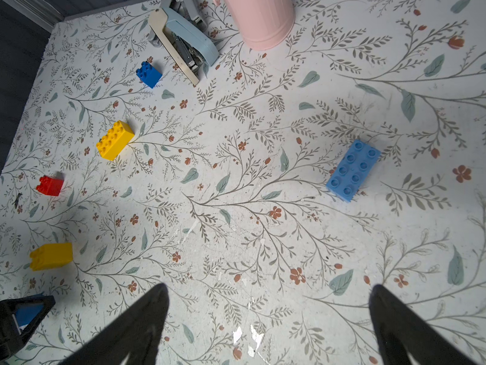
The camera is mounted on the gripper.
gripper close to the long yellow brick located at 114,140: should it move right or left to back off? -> Right
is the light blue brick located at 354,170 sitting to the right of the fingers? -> Yep
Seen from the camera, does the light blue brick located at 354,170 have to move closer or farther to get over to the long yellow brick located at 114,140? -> Farther
